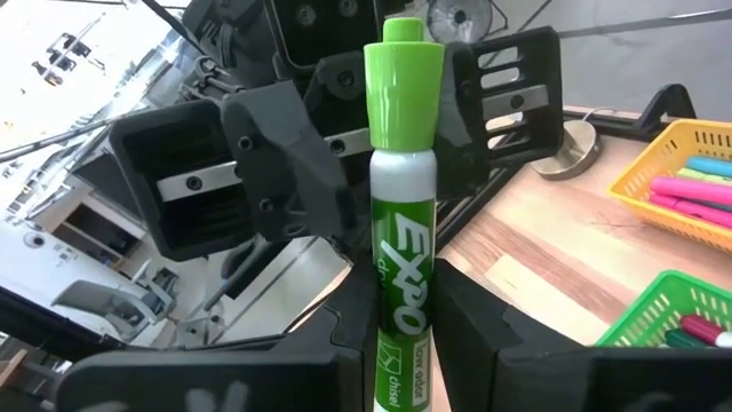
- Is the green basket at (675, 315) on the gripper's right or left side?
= right
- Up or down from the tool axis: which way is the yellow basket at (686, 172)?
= down
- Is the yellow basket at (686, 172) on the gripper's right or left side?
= right
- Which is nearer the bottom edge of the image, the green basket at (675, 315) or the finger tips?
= The green basket at (675, 315)
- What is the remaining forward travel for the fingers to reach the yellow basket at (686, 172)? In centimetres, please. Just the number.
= 28.2
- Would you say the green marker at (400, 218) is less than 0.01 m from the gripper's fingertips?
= No
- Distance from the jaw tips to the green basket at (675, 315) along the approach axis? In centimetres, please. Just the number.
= 16.7
